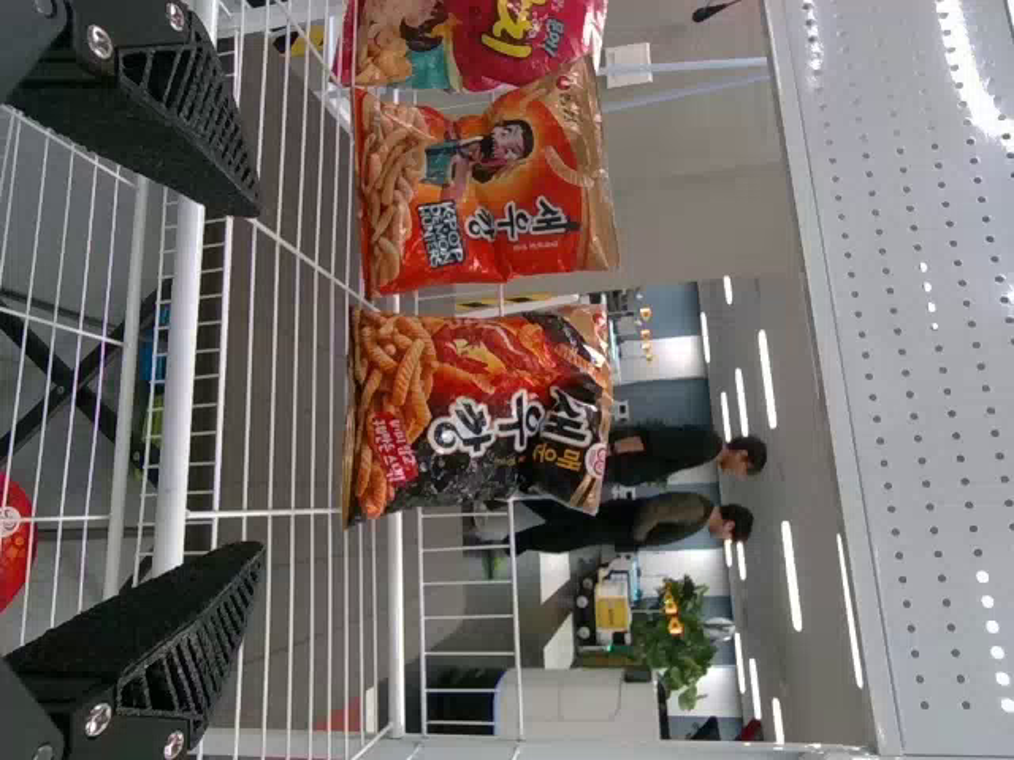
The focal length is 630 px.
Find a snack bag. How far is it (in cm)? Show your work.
Position in the image: (495, 197)
Endpoints: (359, 194), (604, 163)
Size in pixels = √((604 - 359)² + (194 - 163)²) = 247 px
Real size ≈ 19.3 cm
Distance from the camera = focal length · real size / size in pixels = 630 · 19.3 / 247 = 49.2 cm
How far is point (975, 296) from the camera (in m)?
0.454
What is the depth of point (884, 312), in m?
0.464
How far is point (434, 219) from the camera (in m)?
0.493
